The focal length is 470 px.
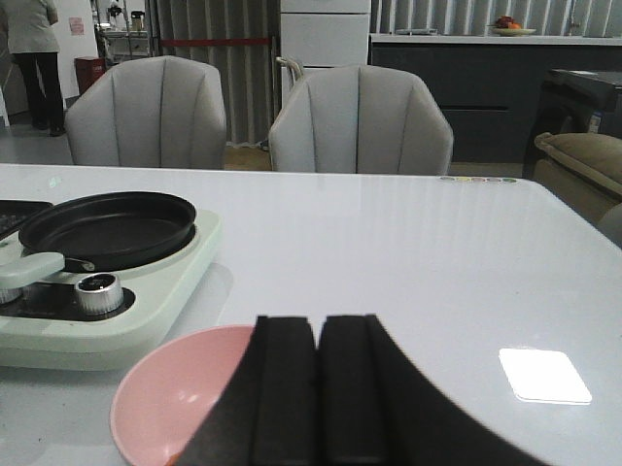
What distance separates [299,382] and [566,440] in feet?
1.091

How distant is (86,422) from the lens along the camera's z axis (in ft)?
1.115

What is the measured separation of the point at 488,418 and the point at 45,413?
323mm

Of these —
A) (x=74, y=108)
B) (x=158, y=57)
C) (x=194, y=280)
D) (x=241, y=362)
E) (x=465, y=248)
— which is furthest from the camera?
(x=158, y=57)

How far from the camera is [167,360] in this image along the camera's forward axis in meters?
0.329

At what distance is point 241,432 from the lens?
74mm

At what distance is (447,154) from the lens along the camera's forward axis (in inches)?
44.37

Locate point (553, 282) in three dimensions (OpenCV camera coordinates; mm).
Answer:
(275, 69, 553)

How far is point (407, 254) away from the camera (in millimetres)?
612

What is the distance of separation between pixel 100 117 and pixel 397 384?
125.1 centimetres

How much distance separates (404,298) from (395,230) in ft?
0.621

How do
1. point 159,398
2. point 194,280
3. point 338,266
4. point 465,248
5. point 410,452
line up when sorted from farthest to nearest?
1. point 465,248
2. point 338,266
3. point 194,280
4. point 159,398
5. point 410,452

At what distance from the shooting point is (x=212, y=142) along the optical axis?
46.98 inches

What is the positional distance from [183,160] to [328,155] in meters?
0.378

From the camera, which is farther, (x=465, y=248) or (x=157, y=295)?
(x=465, y=248)

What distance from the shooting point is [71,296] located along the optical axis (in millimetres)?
389

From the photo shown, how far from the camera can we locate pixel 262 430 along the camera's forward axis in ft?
0.246

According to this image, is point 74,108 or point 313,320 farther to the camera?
point 74,108

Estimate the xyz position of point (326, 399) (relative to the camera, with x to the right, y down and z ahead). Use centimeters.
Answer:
(0.2, 3.2, 8.5)

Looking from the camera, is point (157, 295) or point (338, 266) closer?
point (157, 295)

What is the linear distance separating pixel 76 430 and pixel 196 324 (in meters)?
0.139

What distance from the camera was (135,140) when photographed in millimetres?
1232

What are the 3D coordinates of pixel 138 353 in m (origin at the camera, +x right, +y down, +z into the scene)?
(-0.135, 0.100, 0.366)
